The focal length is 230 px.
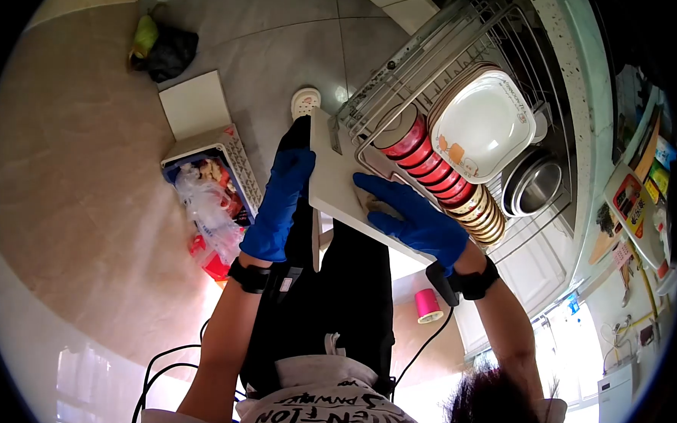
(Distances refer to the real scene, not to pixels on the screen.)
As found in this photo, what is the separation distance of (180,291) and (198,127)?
671mm

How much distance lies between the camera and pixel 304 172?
0.902 ft

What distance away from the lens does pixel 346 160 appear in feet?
1.186

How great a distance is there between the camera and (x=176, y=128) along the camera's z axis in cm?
81.6

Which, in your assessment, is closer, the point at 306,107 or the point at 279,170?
the point at 279,170

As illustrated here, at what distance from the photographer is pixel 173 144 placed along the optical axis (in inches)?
30.73

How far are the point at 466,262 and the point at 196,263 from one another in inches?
40.79

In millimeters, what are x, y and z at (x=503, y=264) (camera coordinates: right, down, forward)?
(1125, 350, 1267)

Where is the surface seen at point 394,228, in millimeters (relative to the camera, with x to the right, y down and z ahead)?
(64, 19, 262)

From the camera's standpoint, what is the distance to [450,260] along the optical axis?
23.8 cm

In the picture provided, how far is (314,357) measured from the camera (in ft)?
0.998

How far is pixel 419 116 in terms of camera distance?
0.365 m

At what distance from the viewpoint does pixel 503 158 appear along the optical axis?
1.156ft

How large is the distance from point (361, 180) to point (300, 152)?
0.093m

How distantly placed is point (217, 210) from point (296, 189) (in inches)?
28.84

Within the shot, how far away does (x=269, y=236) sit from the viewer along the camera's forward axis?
0.262 metres

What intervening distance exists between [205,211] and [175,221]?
14.9 centimetres

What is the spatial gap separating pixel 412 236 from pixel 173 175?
35.55 inches

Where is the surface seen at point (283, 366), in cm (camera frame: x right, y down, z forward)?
(-8.1, 23.6, 29.2)
